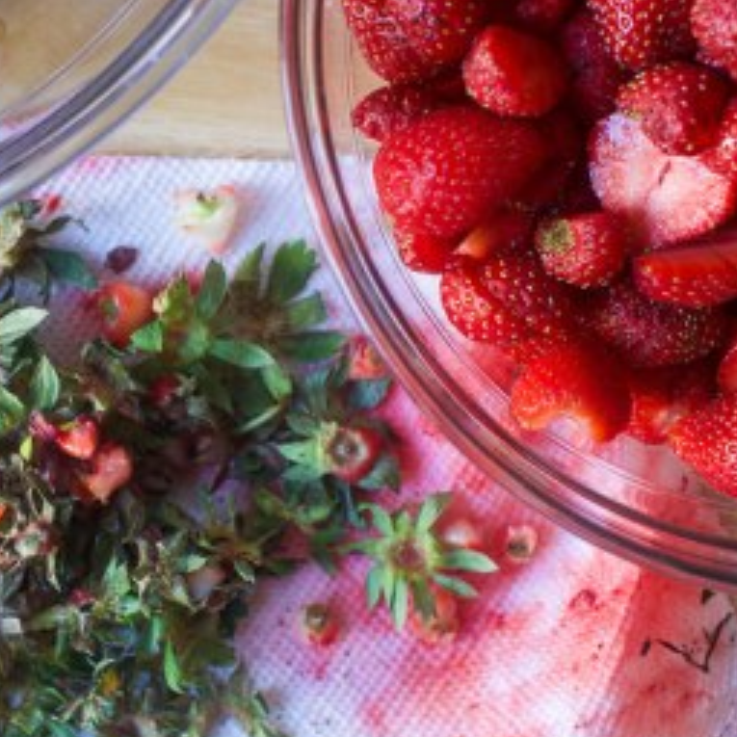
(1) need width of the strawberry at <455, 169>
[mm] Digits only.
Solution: 22
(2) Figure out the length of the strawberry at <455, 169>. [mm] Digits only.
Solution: 32
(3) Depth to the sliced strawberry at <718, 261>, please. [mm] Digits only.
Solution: 500
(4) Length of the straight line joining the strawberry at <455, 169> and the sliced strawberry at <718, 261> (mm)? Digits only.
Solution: 53
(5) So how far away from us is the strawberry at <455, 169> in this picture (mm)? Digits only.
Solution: 496
